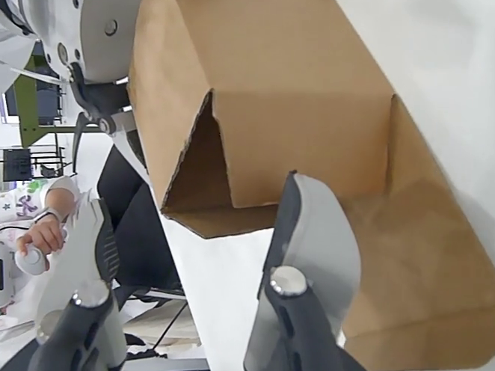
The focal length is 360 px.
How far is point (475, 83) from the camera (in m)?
0.105
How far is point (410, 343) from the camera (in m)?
0.135
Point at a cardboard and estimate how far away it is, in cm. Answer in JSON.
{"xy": [255, 81], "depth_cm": 11.2}
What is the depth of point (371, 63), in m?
0.136
